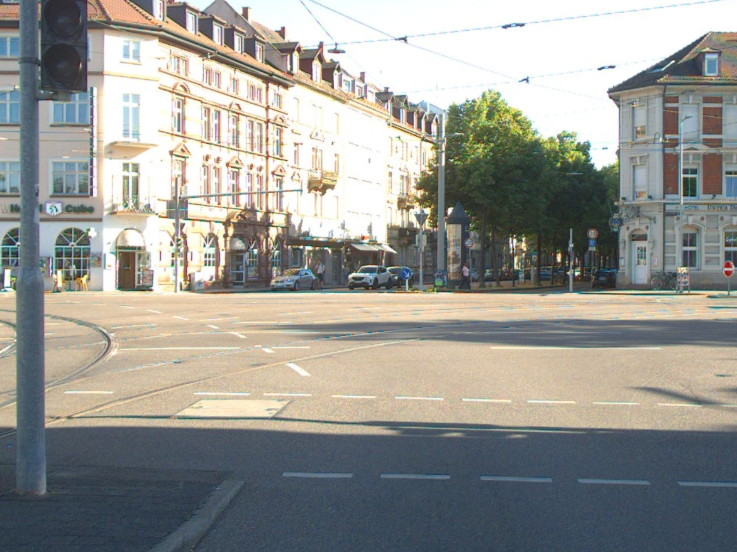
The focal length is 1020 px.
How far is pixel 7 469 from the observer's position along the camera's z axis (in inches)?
280

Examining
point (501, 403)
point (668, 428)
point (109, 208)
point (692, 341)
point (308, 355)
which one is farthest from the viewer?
point (109, 208)

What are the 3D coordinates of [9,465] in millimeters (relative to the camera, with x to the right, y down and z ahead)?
(-2484, 1252, 7305)

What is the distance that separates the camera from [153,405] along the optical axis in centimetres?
1005

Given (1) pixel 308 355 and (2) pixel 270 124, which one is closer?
(1) pixel 308 355

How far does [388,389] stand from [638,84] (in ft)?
163

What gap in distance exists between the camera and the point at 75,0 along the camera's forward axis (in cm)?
621

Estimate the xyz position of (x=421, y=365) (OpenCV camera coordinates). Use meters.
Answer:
(0.72, 1.17, 13.94)

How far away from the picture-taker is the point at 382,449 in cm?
793

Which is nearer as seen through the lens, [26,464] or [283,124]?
[26,464]

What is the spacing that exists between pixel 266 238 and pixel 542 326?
53.9m

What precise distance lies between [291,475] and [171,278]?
184 ft

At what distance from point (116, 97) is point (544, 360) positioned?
1897 inches

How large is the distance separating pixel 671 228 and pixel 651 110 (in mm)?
6509

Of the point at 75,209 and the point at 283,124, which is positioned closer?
the point at 75,209

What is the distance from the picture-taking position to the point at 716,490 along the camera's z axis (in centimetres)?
668

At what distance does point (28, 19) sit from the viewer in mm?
6245

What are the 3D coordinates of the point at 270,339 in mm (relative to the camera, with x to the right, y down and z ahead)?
(-1721, 1064, 18046)

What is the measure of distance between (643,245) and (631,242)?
0.85 m

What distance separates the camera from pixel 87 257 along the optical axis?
58.8m

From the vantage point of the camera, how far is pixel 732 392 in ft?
37.8

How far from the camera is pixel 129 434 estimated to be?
841cm

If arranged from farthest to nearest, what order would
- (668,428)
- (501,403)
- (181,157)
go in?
1. (181,157)
2. (501,403)
3. (668,428)
